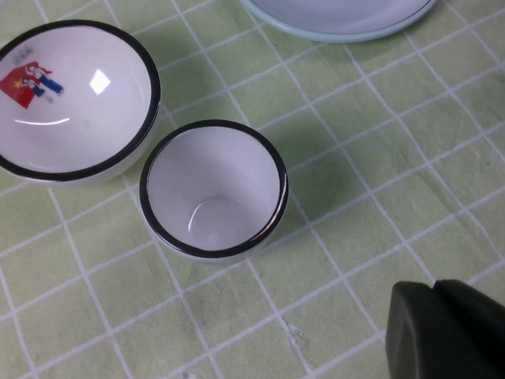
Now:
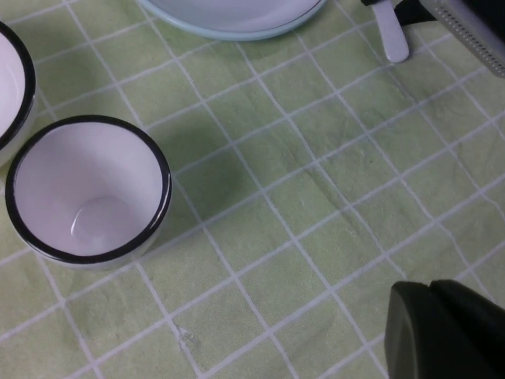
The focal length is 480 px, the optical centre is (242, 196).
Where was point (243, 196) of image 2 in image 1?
[351, 197]
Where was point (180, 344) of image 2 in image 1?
[290, 341]
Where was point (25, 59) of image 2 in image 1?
[151, 69]
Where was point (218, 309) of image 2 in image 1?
[327, 309]
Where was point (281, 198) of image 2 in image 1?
[390, 200]
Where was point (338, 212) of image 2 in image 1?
[452, 216]
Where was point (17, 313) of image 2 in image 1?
[141, 302]
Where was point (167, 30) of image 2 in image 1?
[276, 35]
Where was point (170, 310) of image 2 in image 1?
[280, 307]
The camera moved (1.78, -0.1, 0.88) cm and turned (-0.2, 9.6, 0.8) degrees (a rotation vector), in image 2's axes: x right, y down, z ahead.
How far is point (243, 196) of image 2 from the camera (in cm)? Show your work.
In image 1: (351, 197)
Lens distortion: small
Corrected for the turn = (351, 197) rotated by (0.2, -9.6, -0.8) degrees = (269, 194)
Parallax in x = 269 - 243 = 26 px
Pixels from centre = 269 - 242 = 27 px
Depth = (focal length * move right - pixels from centre * move ahead) / parallax = (480 * 1.78 - 27 * 0.88) / 26 = (854.4 - 23.76) / 26 = 830.64 / 26 = 31.9 cm
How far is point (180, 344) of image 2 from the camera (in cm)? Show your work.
In image 1: (290, 341)
Lens distortion: small
Corrected for the turn = (290, 341) rotated by (0.2, -9.6, -0.8) degrees = (211, 339)
Parallax in x = 211 - 180 = 31 px
Pixels from centre = 211 - 242 = -31 px
Depth = (focal length * move right - pixels from centre * move ahead) / parallax = (480 * 1.78 - (-31) * 0.88) / 31 = (854.4 - (-27.28)) / 31 = 881.68 / 31 = 28.4 cm
